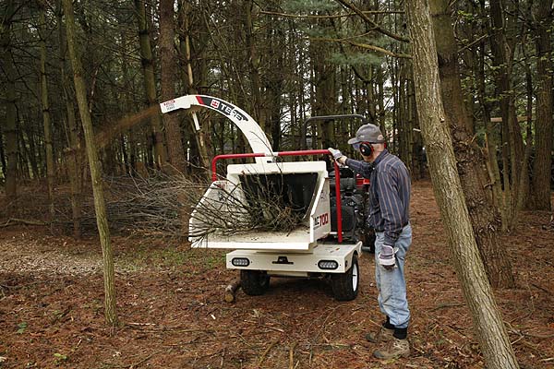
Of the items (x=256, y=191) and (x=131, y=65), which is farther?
(x=131, y=65)

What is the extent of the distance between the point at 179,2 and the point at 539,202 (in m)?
9.78

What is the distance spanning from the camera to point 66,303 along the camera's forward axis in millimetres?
5508

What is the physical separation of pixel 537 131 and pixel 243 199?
814 centimetres

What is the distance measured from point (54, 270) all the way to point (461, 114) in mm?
6466

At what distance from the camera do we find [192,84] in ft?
32.7

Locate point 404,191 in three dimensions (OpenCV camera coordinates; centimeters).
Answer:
(114, 6, 406)

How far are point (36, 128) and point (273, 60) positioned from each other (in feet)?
48.5

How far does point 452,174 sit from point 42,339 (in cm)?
400

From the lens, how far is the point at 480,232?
17.0 feet

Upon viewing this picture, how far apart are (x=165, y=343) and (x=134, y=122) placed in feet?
28.1

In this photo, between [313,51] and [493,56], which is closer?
[493,56]

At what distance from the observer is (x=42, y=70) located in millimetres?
9930

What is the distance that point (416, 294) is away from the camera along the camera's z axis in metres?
5.36

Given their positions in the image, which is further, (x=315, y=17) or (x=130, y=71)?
(x=130, y=71)

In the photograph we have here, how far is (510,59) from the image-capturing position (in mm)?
7527

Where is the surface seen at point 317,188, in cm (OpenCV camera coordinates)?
(48, 5, 540)

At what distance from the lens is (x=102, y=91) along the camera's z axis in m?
15.8

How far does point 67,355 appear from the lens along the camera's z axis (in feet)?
13.3

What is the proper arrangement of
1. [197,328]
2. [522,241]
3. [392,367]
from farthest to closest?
1. [522,241]
2. [197,328]
3. [392,367]

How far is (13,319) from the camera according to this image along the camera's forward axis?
492 cm

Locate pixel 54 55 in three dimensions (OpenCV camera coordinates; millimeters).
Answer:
(-6093, -3519, 12438)

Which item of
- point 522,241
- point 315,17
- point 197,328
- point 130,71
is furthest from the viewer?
point 130,71
